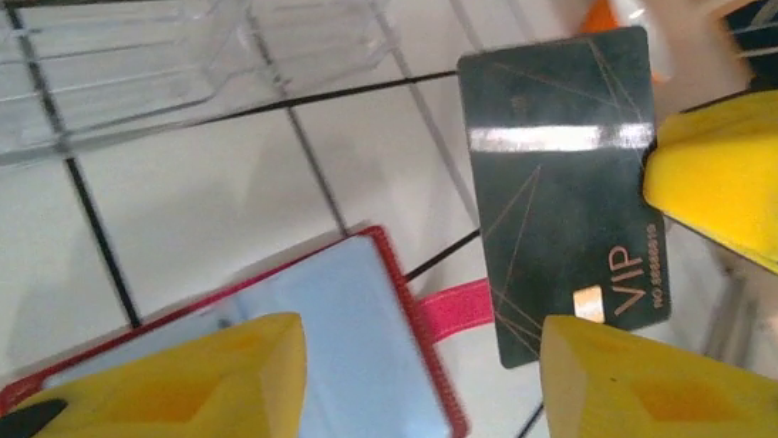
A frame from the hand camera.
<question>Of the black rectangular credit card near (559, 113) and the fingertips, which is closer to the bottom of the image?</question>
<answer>The fingertips</answer>
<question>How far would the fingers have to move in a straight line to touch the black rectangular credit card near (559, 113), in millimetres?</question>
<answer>About 76 mm</answer>
